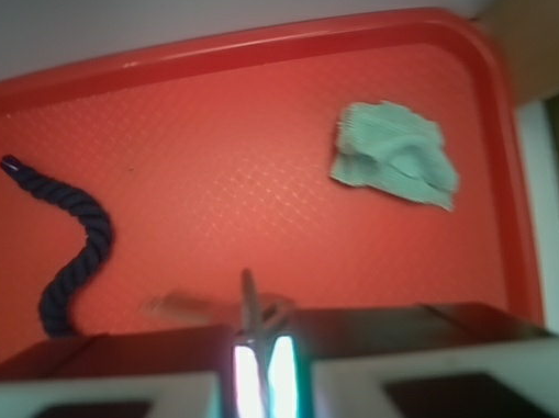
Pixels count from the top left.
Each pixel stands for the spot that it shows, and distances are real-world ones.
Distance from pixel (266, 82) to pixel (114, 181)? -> About 123 millimetres.
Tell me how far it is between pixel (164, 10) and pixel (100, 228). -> It comes to 138 millimetres.
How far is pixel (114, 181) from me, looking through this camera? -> 243 millimetres.
